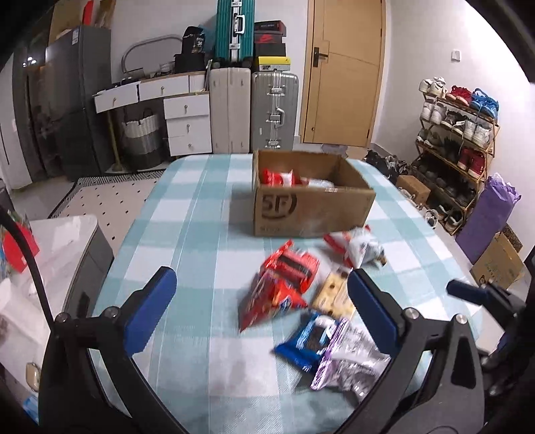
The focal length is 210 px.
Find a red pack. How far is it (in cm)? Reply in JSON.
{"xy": [298, 267], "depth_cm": 32.4}
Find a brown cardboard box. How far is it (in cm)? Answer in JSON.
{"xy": [407, 183], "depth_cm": 141.8}
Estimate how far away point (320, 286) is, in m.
0.328
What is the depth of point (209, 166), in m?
0.677
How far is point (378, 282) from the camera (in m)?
0.328
